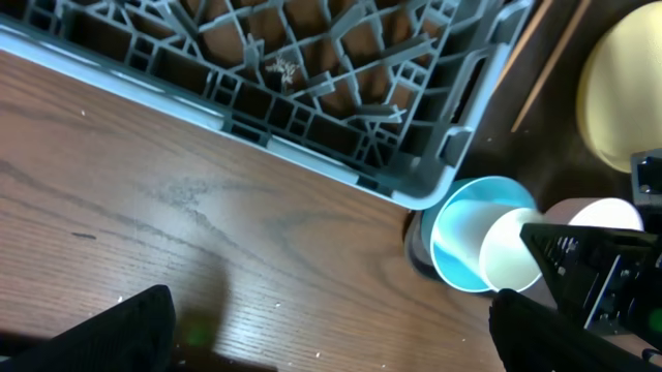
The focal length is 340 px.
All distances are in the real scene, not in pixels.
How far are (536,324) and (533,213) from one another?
0.806ft

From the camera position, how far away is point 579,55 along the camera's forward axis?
0.36 meters

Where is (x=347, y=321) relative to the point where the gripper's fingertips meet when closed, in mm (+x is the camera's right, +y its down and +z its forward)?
(16, 116, 274)

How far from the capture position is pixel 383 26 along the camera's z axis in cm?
30.5

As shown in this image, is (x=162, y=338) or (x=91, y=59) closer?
(x=162, y=338)

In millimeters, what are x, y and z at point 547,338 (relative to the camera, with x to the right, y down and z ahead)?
(46, 33, 71)

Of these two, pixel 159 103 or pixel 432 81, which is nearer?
pixel 159 103

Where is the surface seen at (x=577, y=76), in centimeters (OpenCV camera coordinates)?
(27.0, -12.1, 36.7)

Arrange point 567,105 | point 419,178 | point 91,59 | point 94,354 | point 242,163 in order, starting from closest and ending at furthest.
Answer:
point 94,354
point 91,59
point 419,178
point 242,163
point 567,105

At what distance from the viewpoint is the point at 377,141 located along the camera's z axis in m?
0.32

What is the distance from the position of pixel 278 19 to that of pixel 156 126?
139 millimetres

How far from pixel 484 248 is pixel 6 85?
1.306ft

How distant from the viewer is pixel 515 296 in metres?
0.09

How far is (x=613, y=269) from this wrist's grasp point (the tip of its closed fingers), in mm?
212

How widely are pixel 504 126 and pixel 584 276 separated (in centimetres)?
18.4

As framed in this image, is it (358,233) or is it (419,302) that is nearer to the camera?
(358,233)

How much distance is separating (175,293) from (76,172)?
0.454 feet

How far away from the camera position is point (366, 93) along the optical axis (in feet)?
1.04

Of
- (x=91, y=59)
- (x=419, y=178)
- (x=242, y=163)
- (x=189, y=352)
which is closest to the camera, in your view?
(x=91, y=59)

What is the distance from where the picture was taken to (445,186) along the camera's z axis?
250 mm

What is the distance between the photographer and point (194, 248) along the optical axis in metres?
0.32

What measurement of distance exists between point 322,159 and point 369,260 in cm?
17.0

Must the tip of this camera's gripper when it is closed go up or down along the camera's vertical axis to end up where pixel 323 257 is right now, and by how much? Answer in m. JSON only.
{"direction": "down", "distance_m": 0.040}

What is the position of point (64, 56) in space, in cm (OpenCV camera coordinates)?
(-14.7, -7.1, 18.2)

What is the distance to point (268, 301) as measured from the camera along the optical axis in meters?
0.34

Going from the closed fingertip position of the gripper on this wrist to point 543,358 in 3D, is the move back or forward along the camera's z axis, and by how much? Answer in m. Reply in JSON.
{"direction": "back", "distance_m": 0.021}

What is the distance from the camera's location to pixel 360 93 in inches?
12.38
